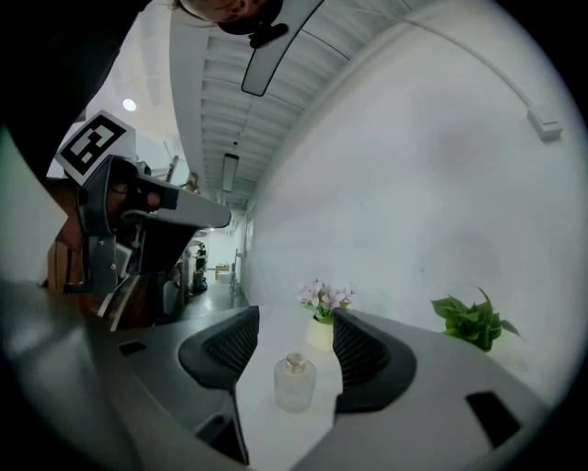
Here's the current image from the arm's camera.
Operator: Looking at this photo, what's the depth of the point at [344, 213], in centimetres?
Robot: 67.8 cm
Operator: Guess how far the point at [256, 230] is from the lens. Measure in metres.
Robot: 2.529 m
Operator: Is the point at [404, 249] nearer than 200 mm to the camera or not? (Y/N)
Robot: N
